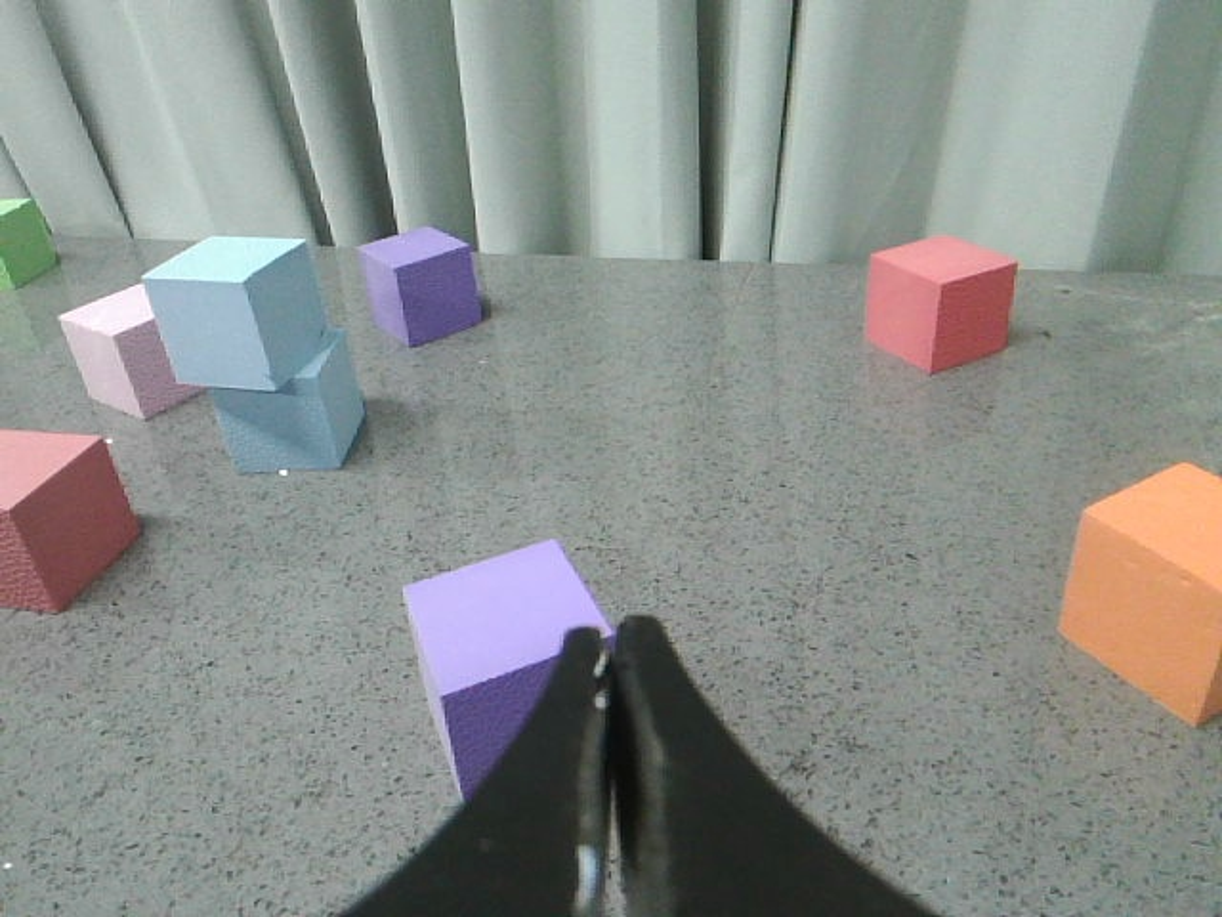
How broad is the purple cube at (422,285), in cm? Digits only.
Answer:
7.5
